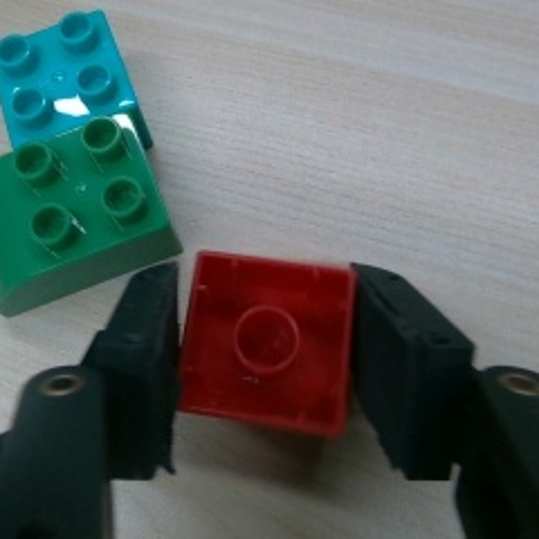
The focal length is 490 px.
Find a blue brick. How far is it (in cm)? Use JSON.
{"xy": [59, 70], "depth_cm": 11.9}
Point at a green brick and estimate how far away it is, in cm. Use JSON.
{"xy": [75, 227], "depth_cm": 10.4}
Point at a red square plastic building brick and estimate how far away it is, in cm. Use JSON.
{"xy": [266, 340], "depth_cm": 8.9}
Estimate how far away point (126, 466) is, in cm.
7.4
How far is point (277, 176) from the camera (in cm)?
12.8
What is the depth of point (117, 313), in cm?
8.1
